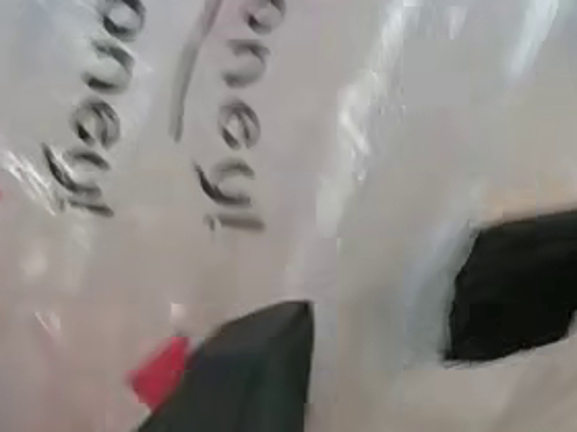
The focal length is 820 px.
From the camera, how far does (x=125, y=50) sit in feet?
0.453

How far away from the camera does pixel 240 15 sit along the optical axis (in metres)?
0.144

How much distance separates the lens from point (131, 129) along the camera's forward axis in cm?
13.5

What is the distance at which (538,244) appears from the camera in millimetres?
144

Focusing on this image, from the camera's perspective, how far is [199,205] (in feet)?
0.439

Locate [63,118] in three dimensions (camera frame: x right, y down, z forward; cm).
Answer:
(-3.4, -1.5, 13.3)

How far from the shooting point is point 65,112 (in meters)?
0.133

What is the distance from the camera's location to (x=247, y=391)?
2.90 inches

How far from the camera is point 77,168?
13.3cm

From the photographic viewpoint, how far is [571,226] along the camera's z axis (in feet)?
0.476

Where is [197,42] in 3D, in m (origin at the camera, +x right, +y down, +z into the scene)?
(-0.015, -0.029, 0.141)
